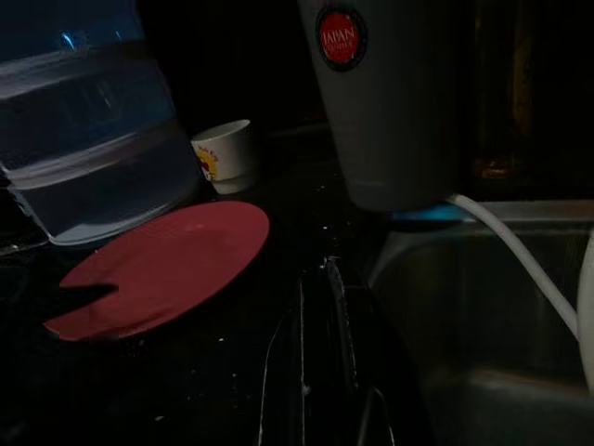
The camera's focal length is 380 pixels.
real distance the point at (152, 98) to the point at (72, 211): 18.9 centimetres
real distance the point at (66, 166) to the point at (409, 66): 41.4 centimetres
real distance the point at (127, 218) to the point at (407, 38): 40.6 centimetres
the point at (127, 218) depth estimate: 50.3 centimetres
range to the point at (407, 38): 28.6 centimetres
camera depth of the point at (66, 166): 46.3 centimetres
additional distance the point at (72, 211) beyond the point at (528, 71): 18.7 centimetres
